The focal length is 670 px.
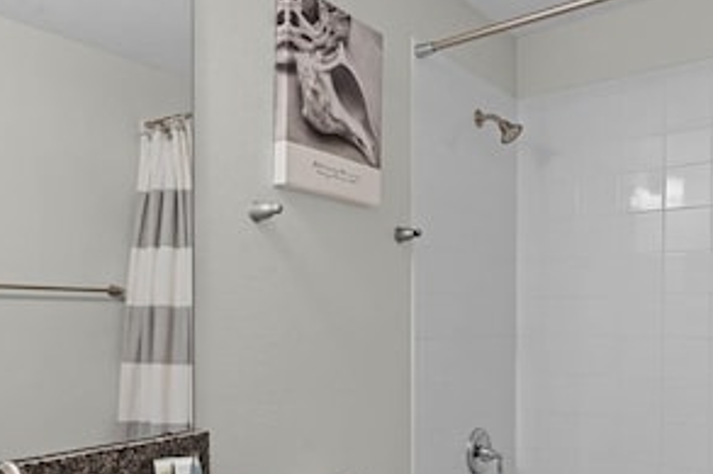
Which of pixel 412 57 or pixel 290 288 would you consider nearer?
pixel 290 288

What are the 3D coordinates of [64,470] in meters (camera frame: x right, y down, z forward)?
(-0.52, 0.42, 1.14)

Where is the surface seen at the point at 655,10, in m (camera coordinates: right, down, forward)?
(1.10, -0.81, 2.62)

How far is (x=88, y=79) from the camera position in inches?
51.7

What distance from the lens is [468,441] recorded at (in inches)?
93.8

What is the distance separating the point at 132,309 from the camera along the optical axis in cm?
131

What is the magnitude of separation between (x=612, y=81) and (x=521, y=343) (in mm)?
1086

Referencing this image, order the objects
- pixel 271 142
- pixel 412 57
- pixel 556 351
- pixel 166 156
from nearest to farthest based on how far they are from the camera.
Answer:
1. pixel 166 156
2. pixel 271 142
3. pixel 412 57
4. pixel 556 351

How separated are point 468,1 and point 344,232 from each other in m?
1.15

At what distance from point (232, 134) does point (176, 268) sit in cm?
36

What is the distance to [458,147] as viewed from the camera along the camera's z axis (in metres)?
2.50

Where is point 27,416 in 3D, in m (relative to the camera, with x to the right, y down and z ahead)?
(-0.57, 0.31, 1.13)

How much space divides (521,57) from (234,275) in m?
1.87

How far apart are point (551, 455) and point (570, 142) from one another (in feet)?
4.17

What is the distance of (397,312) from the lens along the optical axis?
6.89ft

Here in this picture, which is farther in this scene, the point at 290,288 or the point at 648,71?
the point at 648,71

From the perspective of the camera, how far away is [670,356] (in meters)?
2.45

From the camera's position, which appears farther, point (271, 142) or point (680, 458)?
point (680, 458)

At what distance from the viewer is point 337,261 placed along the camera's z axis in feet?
6.17

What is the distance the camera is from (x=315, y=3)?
1.84 meters

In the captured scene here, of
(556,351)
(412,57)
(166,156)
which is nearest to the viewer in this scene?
(166,156)

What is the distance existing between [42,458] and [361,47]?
4.54 feet

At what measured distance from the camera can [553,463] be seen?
104 inches
